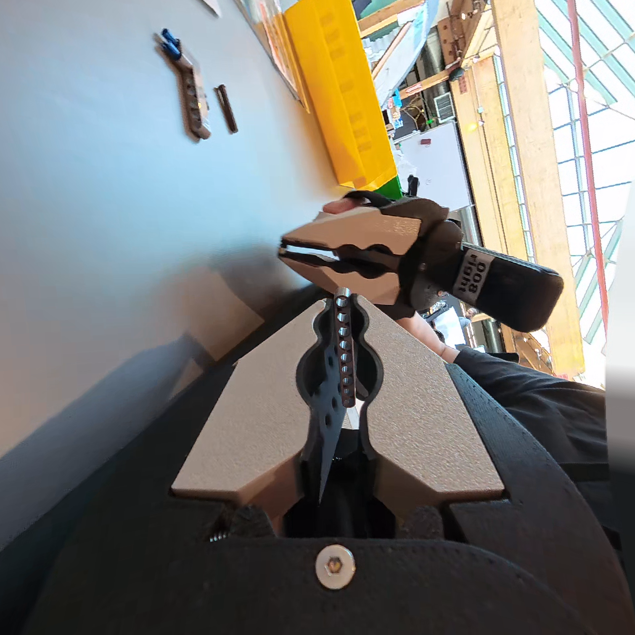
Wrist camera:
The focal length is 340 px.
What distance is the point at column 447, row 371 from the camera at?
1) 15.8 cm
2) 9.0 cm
2)
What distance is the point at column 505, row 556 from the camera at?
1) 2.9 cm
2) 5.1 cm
2)
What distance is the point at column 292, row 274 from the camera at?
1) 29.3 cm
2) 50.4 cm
1)
